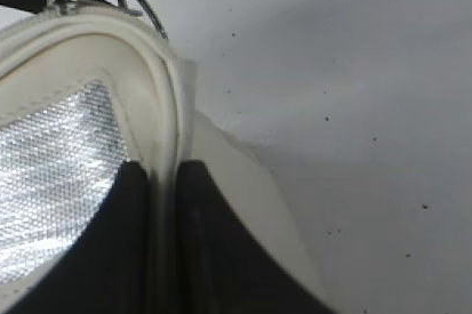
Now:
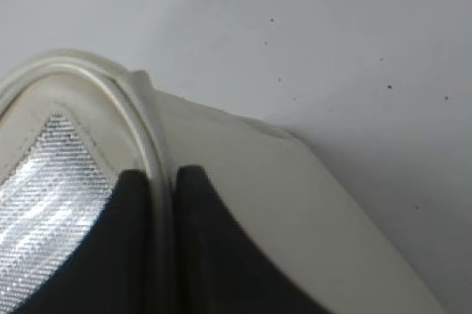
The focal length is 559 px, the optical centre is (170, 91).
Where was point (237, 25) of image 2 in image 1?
[199, 31]
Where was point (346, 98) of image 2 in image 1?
[286, 122]
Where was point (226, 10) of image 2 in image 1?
[193, 15]
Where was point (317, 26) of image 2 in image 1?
[274, 50]
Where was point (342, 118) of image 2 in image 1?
[278, 139]
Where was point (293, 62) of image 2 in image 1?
[244, 77]
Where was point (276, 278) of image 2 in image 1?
on the gripper
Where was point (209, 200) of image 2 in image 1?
on the gripper
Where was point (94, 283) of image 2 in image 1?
on the gripper
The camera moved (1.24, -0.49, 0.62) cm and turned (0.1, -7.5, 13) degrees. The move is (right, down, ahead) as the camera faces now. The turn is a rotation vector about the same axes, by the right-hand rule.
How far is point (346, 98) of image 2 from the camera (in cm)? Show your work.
Match in image 1: (286, 122)
Lens distortion: small
Corrected for the turn = (286, 122) rotated by (-0.1, 7.5, -13) degrees = (369, 88)
Disparity in x = 369 - 346 = 23 px
Pixels from centre = 369 - 170 = 199 px
Depth = (focal length * move right - pixels from centre * move ahead) / disparity = (559 * 1.24 - 199 * 0.62) / 23 = (693.16 - 123.38) / 23 = 569.78 / 23 = 24.8 cm
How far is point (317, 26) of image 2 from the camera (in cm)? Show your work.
Match in image 1: (274, 50)
Lens distortion: small
Corrected for the turn = (274, 50) rotated by (-0.1, 7.5, -13) degrees = (339, 18)
Disparity in x = 339 - 317 = 22 px
Pixels from centre = 339 - 170 = 169 px
Depth = (focal length * move right - pixels from centre * move ahead) / disparity = (559 * 1.24 - 169 * 0.62) / 22 = (693.16 - 104.78) / 22 = 588.38 / 22 = 26.7 cm
